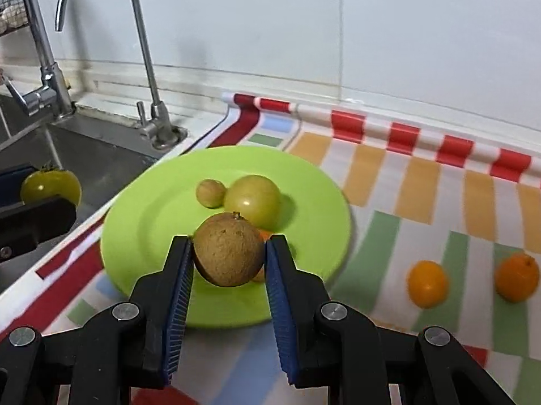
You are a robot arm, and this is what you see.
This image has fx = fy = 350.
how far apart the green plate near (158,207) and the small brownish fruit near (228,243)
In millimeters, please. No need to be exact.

242

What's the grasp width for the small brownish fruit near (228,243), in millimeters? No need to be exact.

23

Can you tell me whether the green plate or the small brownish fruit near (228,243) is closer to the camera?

small brownish fruit

